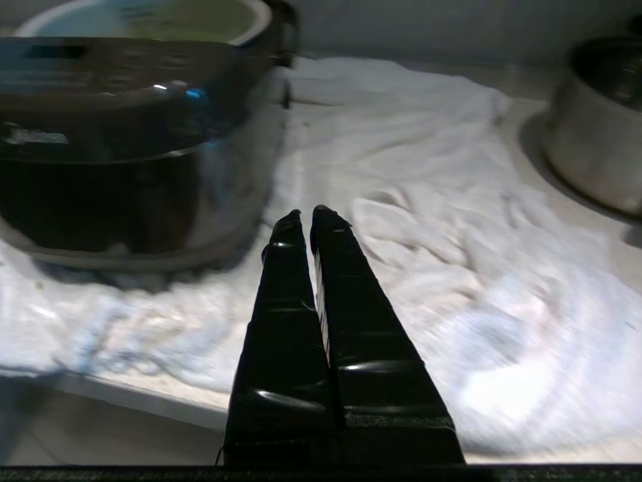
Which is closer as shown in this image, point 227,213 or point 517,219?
point 227,213

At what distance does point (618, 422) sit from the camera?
0.32 metres

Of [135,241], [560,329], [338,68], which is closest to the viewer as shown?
[135,241]

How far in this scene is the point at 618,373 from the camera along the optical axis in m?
0.34

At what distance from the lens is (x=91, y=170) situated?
261 millimetres

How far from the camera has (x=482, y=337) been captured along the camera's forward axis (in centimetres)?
29.6

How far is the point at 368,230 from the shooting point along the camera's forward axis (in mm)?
417

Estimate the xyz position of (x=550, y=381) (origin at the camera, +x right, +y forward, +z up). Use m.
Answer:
(0.157, 0.313, -0.097)

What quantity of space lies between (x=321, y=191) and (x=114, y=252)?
0.763 feet

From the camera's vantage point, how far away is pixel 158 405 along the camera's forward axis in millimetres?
327

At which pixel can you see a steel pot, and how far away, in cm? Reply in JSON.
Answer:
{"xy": [629, 126], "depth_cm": 44.7}

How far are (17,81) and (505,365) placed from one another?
0.37 m

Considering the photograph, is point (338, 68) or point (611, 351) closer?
point (611, 351)

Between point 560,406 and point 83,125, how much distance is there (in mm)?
361

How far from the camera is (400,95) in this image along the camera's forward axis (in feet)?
2.03

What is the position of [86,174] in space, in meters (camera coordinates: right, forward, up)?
(-0.152, 0.263, 0.043)

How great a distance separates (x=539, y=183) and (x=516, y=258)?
0.595 feet

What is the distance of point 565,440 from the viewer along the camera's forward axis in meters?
0.31

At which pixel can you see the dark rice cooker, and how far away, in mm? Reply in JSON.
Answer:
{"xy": [104, 140], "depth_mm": 249}
